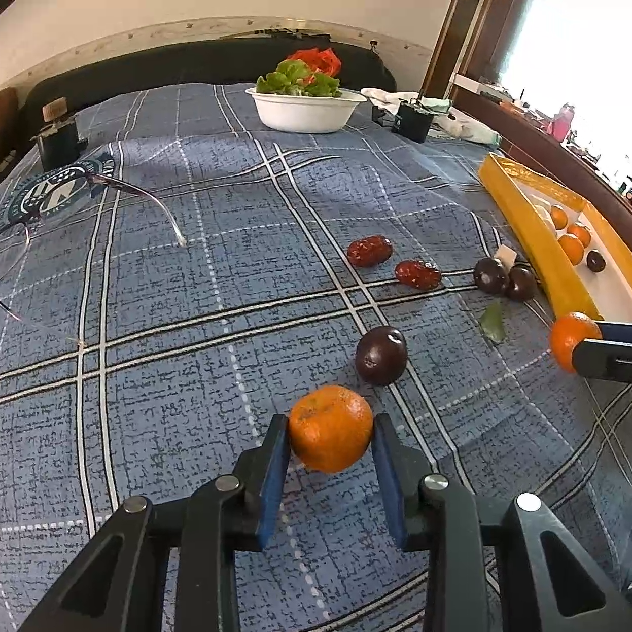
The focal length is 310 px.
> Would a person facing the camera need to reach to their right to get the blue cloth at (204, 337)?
yes
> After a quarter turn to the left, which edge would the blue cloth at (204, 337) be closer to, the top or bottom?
bottom
